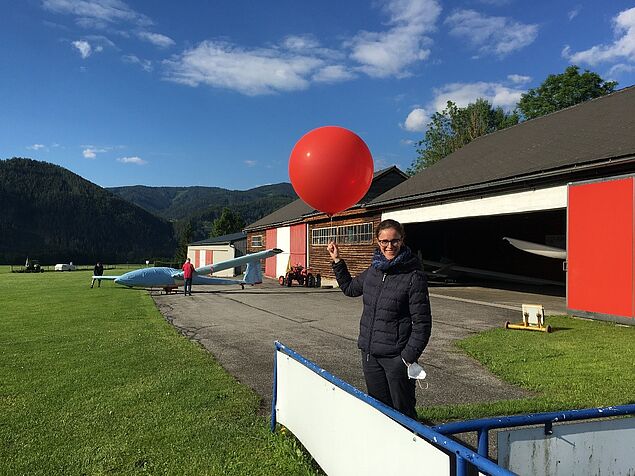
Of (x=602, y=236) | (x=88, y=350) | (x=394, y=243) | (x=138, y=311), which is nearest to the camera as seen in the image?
(x=394, y=243)

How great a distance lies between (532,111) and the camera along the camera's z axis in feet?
149

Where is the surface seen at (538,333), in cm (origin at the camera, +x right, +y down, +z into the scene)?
(450, 194, 934)

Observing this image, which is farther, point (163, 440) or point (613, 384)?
point (613, 384)

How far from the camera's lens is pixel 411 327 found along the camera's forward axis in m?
3.42

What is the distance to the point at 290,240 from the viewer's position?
99.9 ft

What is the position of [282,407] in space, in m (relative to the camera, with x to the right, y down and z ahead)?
(-0.34, 1.65, 4.46)

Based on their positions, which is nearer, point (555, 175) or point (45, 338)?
point (45, 338)

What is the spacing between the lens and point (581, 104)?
712 inches

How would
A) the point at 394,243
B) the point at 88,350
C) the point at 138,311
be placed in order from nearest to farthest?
the point at 394,243 → the point at 88,350 → the point at 138,311

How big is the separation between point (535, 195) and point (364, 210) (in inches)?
369

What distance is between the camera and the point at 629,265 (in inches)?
391

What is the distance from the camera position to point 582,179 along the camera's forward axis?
1130cm

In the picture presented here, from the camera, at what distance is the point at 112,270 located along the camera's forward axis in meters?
54.5

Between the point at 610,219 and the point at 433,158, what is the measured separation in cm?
4460

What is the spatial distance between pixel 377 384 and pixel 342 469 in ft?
2.22

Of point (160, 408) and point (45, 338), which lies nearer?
point (160, 408)

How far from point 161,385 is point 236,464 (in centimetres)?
250

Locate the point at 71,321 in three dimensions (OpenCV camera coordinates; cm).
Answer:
(-630, 214, 1174)

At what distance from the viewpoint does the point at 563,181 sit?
11758mm

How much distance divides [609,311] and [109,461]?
1048cm

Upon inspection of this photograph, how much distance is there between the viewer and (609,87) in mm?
41281

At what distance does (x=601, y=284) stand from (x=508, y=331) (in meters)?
2.79
